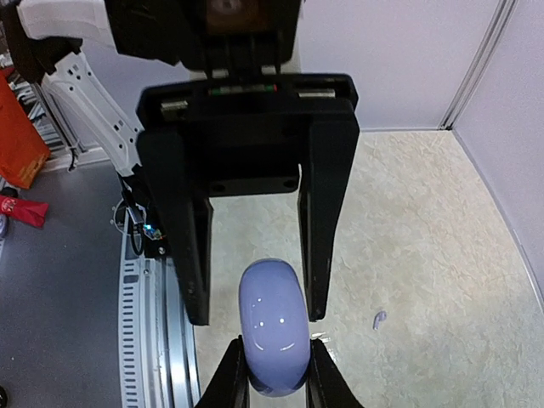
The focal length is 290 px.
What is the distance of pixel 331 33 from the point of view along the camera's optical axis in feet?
1.62

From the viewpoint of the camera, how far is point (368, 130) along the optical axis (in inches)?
28.66

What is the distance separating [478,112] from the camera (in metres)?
0.62

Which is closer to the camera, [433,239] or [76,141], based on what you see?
[433,239]

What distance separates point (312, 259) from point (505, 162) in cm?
72.8

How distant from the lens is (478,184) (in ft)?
1.97

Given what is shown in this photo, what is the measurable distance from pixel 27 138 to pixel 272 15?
0.73 m

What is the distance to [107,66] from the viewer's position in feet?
1.53

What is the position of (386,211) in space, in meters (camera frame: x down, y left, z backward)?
(0.016, -0.223, -0.545)

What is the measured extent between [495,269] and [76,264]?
833 mm

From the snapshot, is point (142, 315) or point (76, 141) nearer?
point (142, 315)

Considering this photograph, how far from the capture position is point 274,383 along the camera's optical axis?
0.243 feet

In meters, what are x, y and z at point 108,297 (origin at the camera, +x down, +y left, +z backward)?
(0.162, 0.282, -0.423)

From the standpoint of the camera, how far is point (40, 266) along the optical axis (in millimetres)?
438

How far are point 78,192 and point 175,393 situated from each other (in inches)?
18.03

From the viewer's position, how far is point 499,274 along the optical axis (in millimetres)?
467

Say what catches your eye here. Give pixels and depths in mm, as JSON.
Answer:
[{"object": "case", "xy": [274, 336], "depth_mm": 76}]
